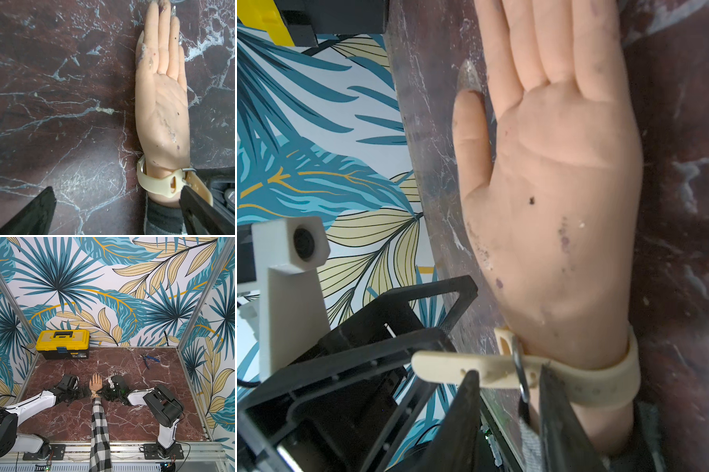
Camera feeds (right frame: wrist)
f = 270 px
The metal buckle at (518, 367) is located 0.006 meters from the end effector's fingertips.
